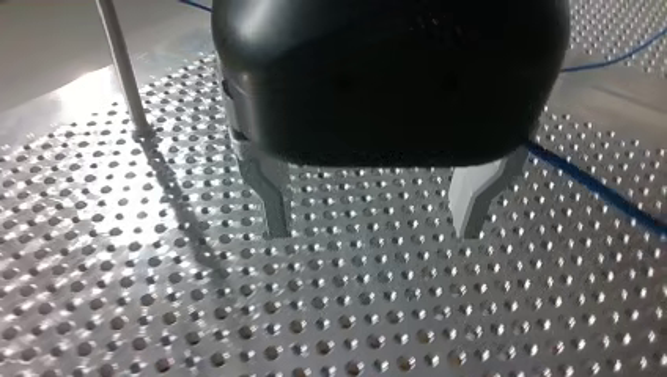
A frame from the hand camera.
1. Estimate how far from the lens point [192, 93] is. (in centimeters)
44.1cm.
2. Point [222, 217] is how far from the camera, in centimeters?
33.0cm.
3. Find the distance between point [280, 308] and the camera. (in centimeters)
28.0cm.
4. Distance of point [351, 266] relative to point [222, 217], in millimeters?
97mm.
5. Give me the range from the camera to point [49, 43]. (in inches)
19.7in.
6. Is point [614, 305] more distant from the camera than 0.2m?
Yes.
